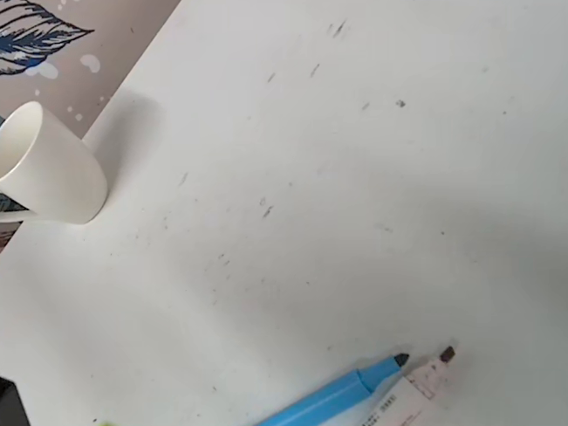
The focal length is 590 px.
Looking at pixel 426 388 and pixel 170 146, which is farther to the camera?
pixel 170 146

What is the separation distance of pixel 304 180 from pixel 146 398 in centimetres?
18.3

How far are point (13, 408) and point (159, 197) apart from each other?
0.355m

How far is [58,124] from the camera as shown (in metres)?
0.492

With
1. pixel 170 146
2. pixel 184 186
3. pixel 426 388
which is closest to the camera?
pixel 426 388

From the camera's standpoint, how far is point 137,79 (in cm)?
61.5

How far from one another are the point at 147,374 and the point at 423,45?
0.942ft

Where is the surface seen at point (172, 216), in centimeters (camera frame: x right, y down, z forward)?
(-9.4, 0.3, 48.6)

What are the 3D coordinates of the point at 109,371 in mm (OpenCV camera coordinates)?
(-134, 114, 440)

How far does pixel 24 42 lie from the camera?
0.604 metres

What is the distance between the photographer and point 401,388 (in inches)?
12.76

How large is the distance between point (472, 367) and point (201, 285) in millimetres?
183

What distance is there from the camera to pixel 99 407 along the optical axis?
0.429 m

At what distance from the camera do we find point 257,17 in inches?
21.81

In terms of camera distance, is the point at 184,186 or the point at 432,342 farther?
the point at 184,186

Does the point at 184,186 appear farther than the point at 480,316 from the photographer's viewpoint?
Yes

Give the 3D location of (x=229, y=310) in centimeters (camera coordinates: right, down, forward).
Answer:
(-4.0, 6.2, 41.3)

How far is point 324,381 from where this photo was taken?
36.1 cm

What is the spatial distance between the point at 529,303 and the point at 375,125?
0.479 feet

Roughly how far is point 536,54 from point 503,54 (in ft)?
0.057

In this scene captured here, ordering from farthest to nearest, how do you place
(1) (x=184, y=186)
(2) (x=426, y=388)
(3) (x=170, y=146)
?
(3) (x=170, y=146), (1) (x=184, y=186), (2) (x=426, y=388)

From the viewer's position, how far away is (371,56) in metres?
0.462

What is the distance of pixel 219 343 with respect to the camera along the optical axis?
1.332 ft
